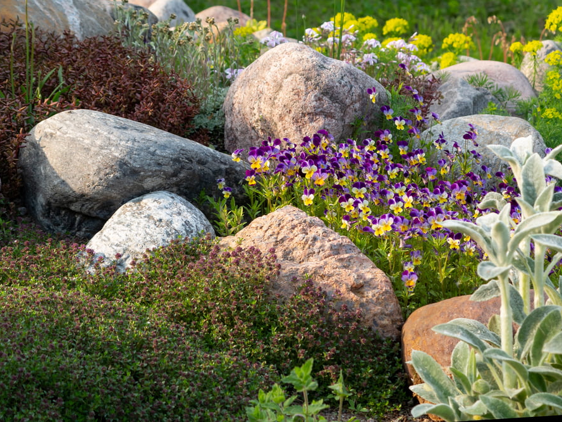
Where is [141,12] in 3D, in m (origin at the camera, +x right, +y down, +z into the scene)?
(-1.74, -2.48, 8.42)

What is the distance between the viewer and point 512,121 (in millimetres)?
6308

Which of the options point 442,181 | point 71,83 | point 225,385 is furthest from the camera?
point 71,83

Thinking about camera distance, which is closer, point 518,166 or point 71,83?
point 518,166

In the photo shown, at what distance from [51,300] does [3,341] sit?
521 millimetres

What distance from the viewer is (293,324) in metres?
3.99

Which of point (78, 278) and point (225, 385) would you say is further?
point (78, 278)

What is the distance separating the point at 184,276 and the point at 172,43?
4668 millimetres

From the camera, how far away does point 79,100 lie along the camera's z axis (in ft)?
20.0

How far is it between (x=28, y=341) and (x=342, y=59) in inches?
242

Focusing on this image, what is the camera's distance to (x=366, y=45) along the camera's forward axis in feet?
27.4

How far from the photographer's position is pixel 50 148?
17.3 feet

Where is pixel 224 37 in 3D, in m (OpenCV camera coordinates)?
(-0.71, -2.15, 8.35)

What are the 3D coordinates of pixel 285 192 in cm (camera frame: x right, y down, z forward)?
(3, -14, 523)

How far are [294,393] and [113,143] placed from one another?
2408 millimetres

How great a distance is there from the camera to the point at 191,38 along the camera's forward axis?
741 centimetres

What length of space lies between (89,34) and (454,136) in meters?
4.57

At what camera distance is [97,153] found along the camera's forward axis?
16.8ft

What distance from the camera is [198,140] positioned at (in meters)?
6.46

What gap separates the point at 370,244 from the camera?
16.3ft

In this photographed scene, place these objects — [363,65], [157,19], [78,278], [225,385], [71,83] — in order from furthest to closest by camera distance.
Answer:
1. [157,19]
2. [363,65]
3. [71,83]
4. [78,278]
5. [225,385]

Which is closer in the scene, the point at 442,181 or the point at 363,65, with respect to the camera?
the point at 442,181

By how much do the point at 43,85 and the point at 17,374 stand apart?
3.94 metres
